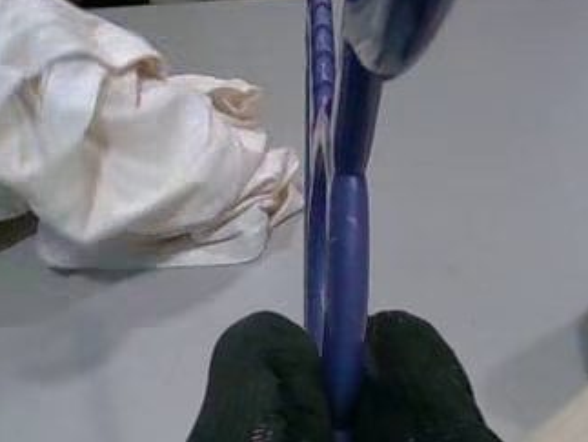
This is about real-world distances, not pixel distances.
Query: Estimate the distance that separates the point at (40, 248) and the point at (177, 304). A rough figure will do.
Result: about 9 cm
Query: Can you tell how much farther the camera is from the point at (173, 184) than from the point at (172, 388)? A rough figure will do.
Result: about 6 cm
Query: Quick one: depth of the point at (454, 410)? A rough figure will do.
Result: about 7 cm
Query: How far from the camera would you say the point at (177, 304) is? A rough figure will do.
Result: about 33 cm
